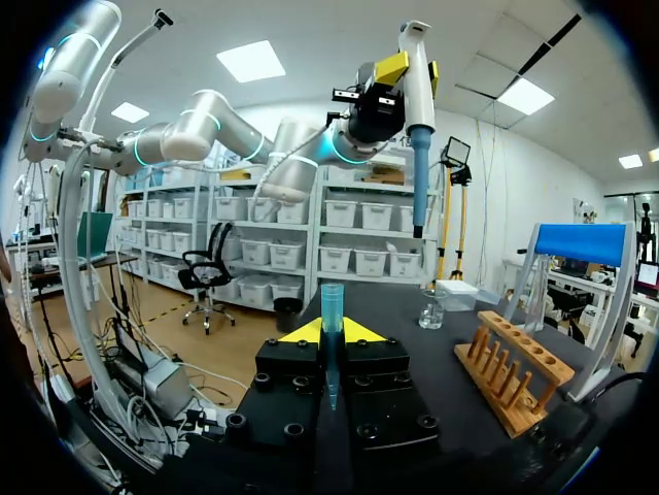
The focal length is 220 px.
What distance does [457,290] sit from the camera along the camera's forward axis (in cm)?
54.2

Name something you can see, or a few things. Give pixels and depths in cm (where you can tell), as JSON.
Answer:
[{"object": "slim tube", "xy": [331, 304], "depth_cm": 10.3}, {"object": "small clear beaker", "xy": [434, 308]}]

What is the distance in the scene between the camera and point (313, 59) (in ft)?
5.305

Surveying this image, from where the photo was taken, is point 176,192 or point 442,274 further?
point 176,192

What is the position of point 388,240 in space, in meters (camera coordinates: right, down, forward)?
(0.577, -0.002, 2.224)

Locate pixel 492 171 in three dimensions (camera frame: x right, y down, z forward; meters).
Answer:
(2.101, -0.912, 2.197)

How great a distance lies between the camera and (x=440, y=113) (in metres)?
2.236

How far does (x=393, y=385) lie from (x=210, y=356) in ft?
5.465

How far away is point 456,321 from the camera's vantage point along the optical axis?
1.555 feet

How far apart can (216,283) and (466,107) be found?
3.403m

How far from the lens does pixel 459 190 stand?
2234 millimetres

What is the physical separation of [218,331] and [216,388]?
74.7 cm

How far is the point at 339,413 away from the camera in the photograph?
0.666ft

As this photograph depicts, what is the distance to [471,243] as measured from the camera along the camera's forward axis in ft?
7.392

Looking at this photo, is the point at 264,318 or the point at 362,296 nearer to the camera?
the point at 362,296

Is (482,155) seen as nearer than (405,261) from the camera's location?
No

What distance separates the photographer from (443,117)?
87.95 inches

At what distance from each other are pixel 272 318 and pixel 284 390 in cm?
222.2
